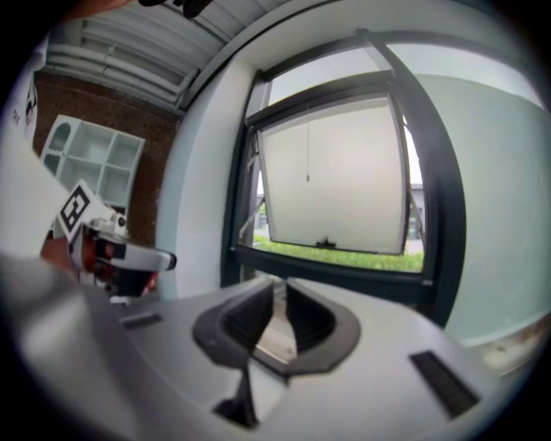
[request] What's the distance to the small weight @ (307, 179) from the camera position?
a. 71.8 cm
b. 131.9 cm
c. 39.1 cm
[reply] a. 71.8 cm
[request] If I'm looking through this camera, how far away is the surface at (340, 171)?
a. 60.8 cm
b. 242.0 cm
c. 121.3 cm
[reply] a. 60.8 cm
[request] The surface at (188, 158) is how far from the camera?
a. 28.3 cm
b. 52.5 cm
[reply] b. 52.5 cm
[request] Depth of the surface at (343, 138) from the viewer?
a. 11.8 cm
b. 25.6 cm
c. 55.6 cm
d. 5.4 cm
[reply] c. 55.6 cm
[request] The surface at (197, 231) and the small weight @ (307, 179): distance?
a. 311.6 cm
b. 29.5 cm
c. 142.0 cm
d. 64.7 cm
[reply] d. 64.7 cm
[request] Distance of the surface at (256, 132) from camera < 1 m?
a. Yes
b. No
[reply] a. Yes
